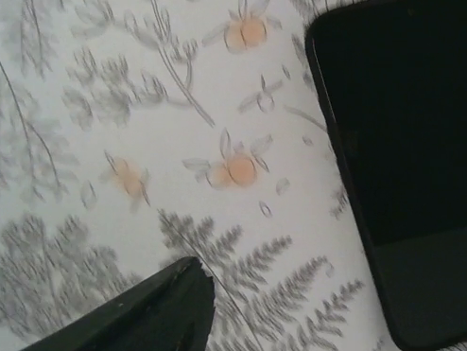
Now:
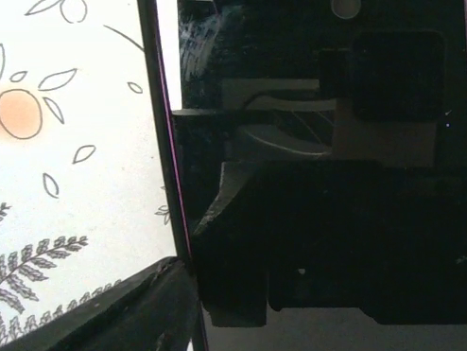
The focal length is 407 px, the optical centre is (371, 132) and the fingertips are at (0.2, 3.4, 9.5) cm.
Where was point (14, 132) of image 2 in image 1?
[241, 183]
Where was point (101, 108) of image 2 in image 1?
[289, 157]
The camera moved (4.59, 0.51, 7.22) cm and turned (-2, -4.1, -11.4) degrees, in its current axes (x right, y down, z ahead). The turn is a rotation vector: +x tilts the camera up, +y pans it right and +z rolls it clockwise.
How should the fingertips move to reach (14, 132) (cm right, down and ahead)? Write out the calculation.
Same point in image 1: (241, 183)
Lens distortion: small
With the camera's turn undone = (241, 183) rotated by (2, 4.1, 11.4) degrees = (267, 145)
Parallax in x = 267 - 14 = 253 px
Pixels from centre = 267 - 371 = -104 px
Depth = (focal length × move right - pixels from centre × move ahead) / parallax = (407 × 4.59 - (-104) × 7.22) / 253 = (1868.13 - (-750.88)) / 253 = 2619.01 / 253 = 10.4 cm
Right of the camera = (x - centre x) × depth / focal length = (14 - 371) × 10.4 / 407 = -9.1 cm
Down from the camera = (y - centre y) × depth / focal length = (132 - 132) × 10.4 / 407 = 0.0 cm
From the fingertips = (right, down, depth) - fingertips = (-9.1, 0.0, 10.4) - (0.2, 3.4, 9.5) = (-9.3, -3.4, 0.9) cm
Between the fingers? no
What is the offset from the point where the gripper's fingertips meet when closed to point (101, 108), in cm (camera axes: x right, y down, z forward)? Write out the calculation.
Same point in image 1: (289, 157)
Lens distortion: small
With the camera's turn undone = (289, 157) rotated by (2, 4.1, 11.4) degrees = (317, 129)
Parallax in x = 317 - 101 = 216 px
Pixels from centre = 317 - 371 = -54 px
Depth = (focal length × move right - pixels from centre × move ahead) / parallax = (407 × 4.59 - (-54) × 7.22) / 216 = (1868.13 - (-389.88)) / 216 = 2258.01 / 216 = 10.5 cm
Right of the camera = (x - centre x) × depth / focal length = (101 - 371) × 10.5 / 407 = -7.0 cm
Down from the camera = (y - centre y) × depth / focal length = (108 - 132) × 10.5 / 407 = -0.6 cm
From the fingertips = (right, down, depth) - fingertips = (-7.0, -0.6, 10.5) - (0.2, 3.4, 9.5) = (-7.2, -4.0, 1.0) cm
Between the fingers? no
